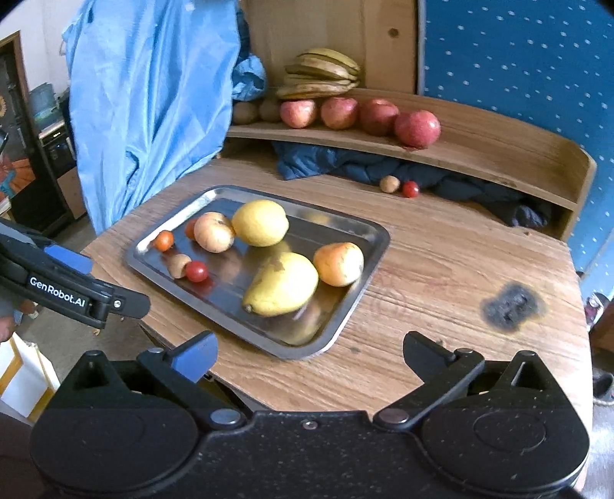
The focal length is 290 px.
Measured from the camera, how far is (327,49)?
0.408 m

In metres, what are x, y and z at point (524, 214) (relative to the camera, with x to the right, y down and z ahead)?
(0.310, -0.073, 0.328)

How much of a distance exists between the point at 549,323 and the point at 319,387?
0.254 meters

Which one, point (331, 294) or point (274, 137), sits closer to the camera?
point (331, 294)

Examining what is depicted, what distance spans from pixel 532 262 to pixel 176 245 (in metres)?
0.475

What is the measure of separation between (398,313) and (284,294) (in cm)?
10.9

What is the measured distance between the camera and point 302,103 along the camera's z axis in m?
0.443

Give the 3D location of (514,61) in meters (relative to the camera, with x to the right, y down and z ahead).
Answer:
(0.318, -0.317, 0.273)

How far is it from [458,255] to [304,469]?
32.8 centimetres

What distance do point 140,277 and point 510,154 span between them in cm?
59.0

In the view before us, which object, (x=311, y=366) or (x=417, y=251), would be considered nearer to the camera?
(x=311, y=366)

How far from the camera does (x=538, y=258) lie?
29.6 cm

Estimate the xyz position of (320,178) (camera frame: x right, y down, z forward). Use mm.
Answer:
(17, -145, 470)

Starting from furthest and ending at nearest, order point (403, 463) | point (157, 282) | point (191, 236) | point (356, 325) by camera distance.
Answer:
point (191, 236) > point (157, 282) > point (356, 325) > point (403, 463)

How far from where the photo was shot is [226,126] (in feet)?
1.691

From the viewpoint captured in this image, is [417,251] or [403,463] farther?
[417,251]

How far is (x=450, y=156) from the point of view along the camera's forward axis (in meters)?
0.370

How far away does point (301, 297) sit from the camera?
24.6cm

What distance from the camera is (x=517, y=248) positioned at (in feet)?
1.024

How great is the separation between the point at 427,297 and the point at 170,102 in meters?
0.516

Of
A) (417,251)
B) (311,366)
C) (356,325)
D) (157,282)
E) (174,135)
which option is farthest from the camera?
(174,135)

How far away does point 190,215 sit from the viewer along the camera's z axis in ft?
1.342

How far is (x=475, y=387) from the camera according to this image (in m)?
0.077
